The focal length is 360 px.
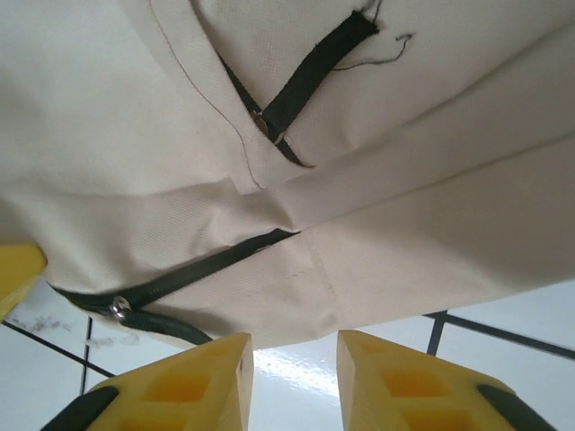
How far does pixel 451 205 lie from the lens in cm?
14.3

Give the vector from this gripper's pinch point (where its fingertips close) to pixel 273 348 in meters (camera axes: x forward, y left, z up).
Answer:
(0.091, 0.009, -0.033)

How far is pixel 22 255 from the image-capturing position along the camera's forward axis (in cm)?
18.7

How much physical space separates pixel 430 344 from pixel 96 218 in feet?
0.569

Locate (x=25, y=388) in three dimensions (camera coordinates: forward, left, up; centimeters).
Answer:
(25.8, 19.2, -12.4)

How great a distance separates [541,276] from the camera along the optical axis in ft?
0.454

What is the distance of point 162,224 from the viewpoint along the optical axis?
0.169 meters

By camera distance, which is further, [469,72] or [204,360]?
[469,72]

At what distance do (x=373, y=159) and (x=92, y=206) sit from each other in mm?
143

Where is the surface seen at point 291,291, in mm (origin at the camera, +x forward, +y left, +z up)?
(163, -2, -33)

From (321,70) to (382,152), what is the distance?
4.0 centimetres

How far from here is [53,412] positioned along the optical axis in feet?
0.817

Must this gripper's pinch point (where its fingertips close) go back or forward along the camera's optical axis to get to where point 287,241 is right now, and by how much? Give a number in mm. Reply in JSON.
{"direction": "forward", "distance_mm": 67}

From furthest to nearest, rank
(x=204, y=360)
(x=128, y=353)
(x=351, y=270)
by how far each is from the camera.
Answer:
(x=128, y=353)
(x=351, y=270)
(x=204, y=360)

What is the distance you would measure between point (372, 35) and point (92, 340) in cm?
23.9

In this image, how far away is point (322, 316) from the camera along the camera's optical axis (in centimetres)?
16.4

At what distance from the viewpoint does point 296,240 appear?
0.160 m

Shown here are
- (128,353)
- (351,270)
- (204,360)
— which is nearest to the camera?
(204,360)

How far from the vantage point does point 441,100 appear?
0.443 feet

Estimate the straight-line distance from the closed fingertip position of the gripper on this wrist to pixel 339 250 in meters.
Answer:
0.069

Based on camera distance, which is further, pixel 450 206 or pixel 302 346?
pixel 302 346

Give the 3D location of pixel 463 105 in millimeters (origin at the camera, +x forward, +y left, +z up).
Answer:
(137, -69, 44)

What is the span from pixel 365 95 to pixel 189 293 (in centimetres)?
12.0

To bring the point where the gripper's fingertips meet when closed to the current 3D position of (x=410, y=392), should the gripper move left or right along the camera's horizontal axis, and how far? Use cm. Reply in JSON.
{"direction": "right", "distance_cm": 2.3}

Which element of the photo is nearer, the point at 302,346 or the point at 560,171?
the point at 560,171

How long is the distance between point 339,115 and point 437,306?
0.296ft

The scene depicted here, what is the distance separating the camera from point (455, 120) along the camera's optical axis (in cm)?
13.9
